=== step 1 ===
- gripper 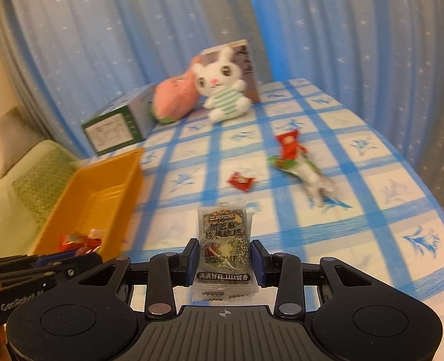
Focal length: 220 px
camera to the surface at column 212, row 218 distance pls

15.8 centimetres

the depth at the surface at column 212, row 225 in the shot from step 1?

15.5 centimetres

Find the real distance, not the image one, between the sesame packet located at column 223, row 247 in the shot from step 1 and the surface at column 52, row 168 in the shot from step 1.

137.6 centimetres

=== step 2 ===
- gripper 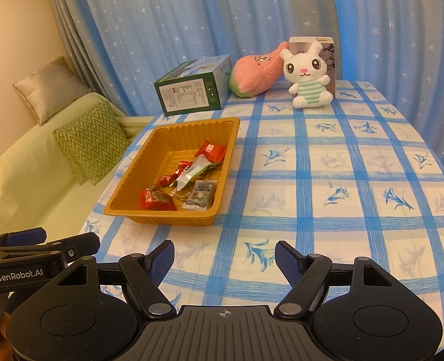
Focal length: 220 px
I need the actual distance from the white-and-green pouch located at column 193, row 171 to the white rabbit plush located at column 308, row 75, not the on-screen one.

40.0 centimetres

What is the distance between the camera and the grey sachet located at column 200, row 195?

38.2 centimetres

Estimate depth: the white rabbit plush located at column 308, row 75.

51.6 centimetres

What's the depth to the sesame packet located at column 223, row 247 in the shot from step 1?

13.9 centimetres

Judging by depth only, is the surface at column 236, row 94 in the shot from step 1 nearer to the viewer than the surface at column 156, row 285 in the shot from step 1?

no

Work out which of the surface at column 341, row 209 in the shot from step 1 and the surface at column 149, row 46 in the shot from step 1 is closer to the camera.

the surface at column 341, row 209 in the shot from step 1

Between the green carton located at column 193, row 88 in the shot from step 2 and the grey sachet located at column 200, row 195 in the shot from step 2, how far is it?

40.6 centimetres

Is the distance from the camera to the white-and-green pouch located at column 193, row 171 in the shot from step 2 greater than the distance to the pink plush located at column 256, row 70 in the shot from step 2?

no

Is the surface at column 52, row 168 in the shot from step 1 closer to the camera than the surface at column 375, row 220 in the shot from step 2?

no

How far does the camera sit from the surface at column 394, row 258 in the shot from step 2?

23.9 centimetres

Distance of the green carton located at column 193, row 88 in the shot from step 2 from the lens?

64.1 centimetres

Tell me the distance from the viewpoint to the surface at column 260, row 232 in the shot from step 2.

33.8 centimetres

